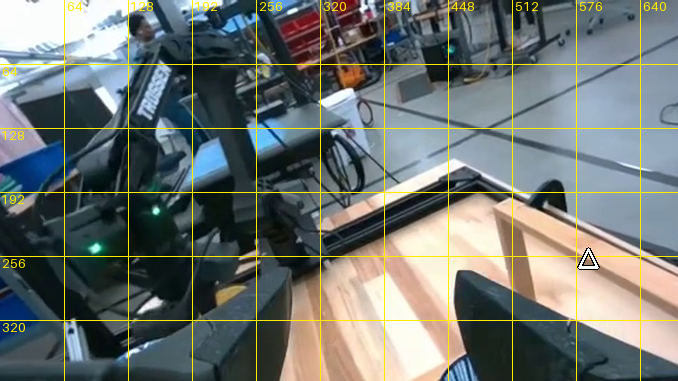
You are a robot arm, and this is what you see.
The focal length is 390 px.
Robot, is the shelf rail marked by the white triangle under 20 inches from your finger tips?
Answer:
yes
